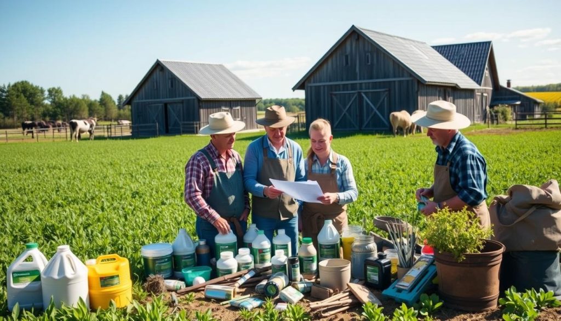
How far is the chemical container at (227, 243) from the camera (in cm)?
493.0
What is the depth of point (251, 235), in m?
5.078
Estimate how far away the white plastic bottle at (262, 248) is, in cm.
484.8
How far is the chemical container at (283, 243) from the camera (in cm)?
487.5
